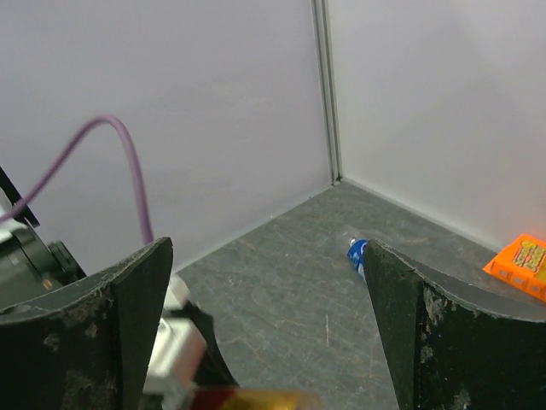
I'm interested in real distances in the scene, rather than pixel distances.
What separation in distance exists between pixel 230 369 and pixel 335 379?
0.609 feet

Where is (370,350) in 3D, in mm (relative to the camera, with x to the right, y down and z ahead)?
(171, 249, 574)

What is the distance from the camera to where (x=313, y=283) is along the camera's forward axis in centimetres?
72.5

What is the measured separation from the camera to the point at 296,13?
82.2 cm

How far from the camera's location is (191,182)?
85.3 cm

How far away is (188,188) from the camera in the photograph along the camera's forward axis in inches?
33.61

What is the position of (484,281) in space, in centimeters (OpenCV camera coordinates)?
(41.3, 14.6, 64.3)

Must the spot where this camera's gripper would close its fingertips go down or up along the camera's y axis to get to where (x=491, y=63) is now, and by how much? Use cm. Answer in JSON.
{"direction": "up", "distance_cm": 27.0}

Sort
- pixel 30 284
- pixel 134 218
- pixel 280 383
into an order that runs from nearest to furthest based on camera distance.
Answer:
pixel 30 284 → pixel 280 383 → pixel 134 218

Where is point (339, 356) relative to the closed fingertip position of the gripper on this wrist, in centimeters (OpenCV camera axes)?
(12.1, 24.2, 42.6)

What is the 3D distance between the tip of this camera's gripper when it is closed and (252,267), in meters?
0.665

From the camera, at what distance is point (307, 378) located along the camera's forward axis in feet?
1.819

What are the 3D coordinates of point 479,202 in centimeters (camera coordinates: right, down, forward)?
(45.2, -0.9, 71.9)

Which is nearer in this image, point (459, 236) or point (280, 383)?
point (280, 383)

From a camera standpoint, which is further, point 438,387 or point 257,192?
point 257,192

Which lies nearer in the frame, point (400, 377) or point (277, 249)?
point (400, 377)

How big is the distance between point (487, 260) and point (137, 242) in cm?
79.9

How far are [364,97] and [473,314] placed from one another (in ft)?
2.882

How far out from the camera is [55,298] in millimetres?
85

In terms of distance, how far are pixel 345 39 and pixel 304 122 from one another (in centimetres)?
23.8

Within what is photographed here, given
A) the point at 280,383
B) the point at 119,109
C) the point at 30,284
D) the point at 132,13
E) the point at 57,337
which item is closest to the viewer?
the point at 57,337

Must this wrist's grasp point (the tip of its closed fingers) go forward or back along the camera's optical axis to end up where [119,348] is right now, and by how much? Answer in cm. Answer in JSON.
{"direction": "back", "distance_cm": 5.3}

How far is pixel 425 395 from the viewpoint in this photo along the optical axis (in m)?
0.092

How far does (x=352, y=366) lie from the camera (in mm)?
557

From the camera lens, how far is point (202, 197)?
0.888m

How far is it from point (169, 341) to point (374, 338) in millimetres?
470

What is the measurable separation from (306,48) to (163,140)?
44.4 cm
